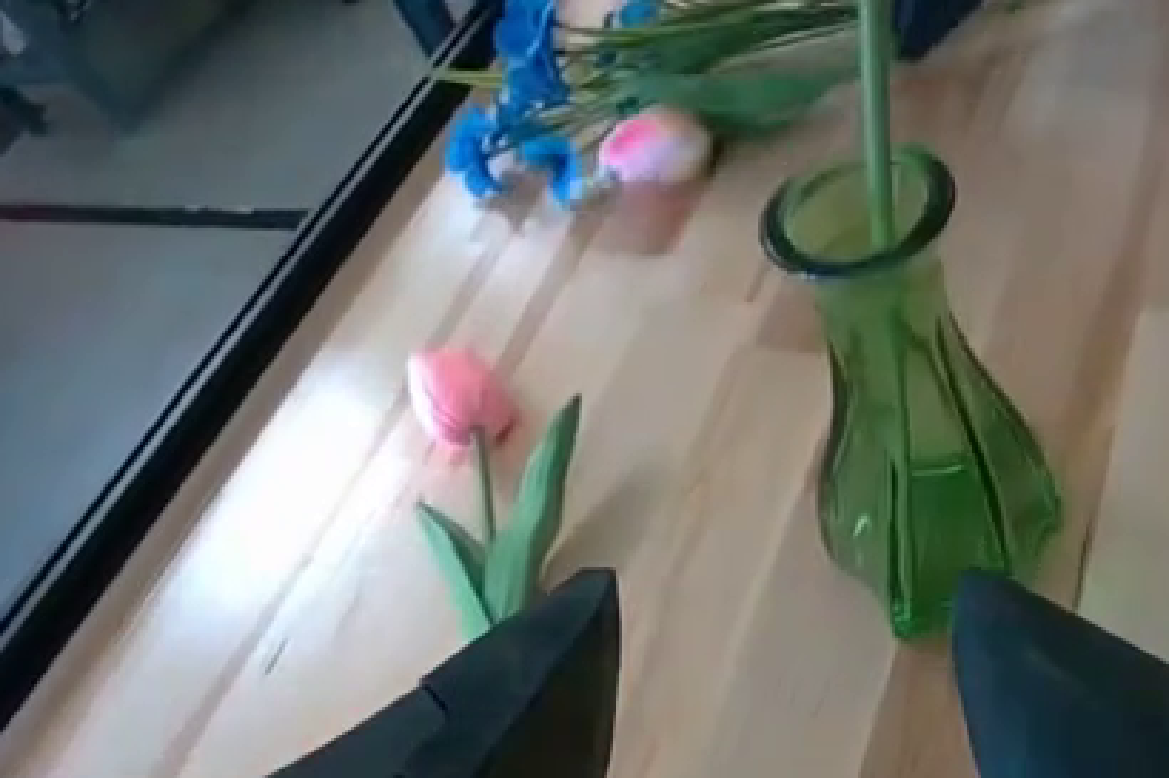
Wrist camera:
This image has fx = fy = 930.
> Planning a pinch grasp on the blossom at (463, 406): how wide is it? Give it in m.
Something like 0.034 m.
> Next: the green vase at (939, 483) or the blossom at (463, 406), which is closer to the camera?
The green vase.
> Give me the direct distance from the blossom at (463, 406) to the green vase at (939, 483). Give it in m.
Close to 0.188 m.
